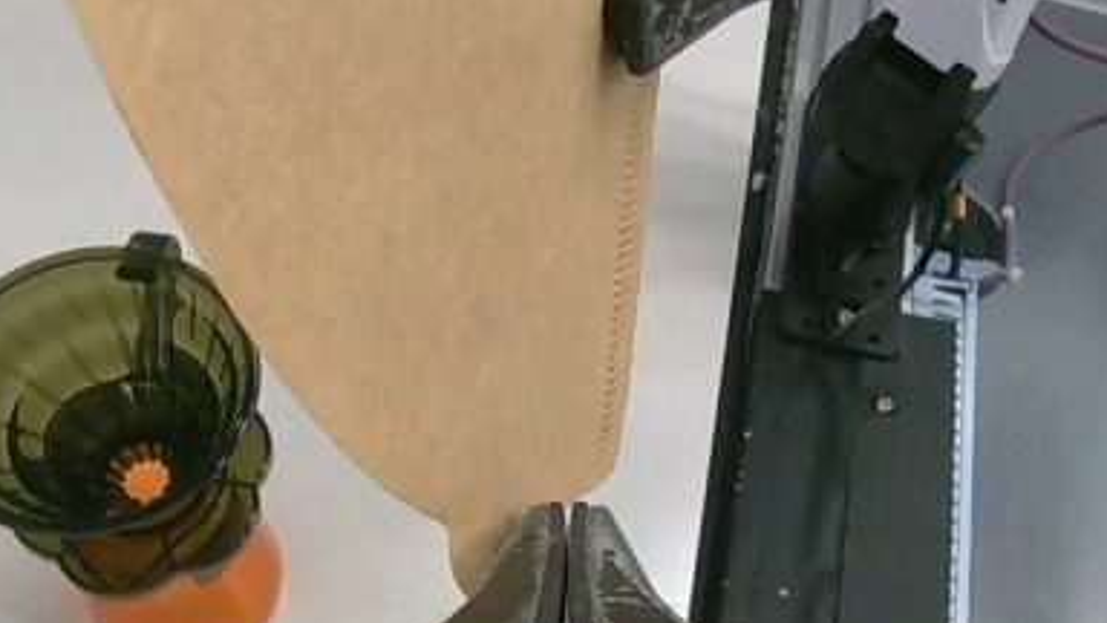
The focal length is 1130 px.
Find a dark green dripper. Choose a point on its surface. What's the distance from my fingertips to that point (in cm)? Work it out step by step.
Where the fingertips would meet: pixel (563, 530), depth ~ 14.9 cm
Dark green dripper: pixel (93, 387), depth ~ 41.2 cm
Forward = object depth - fingertip depth = 41.2 - 14.9 = 26.3 cm
Right of the fingertips ~ -17.6 cm
Down from the fingertips ~ -2.1 cm
Straight-line distance = sqrt(forward**2 + right**2 + down**2) = sqrt(26.3**2 + (-17.6)**2 + (-2.1)**2) = 31.7 cm
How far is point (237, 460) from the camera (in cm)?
41.9
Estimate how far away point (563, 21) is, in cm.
13.2
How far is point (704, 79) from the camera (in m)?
0.746
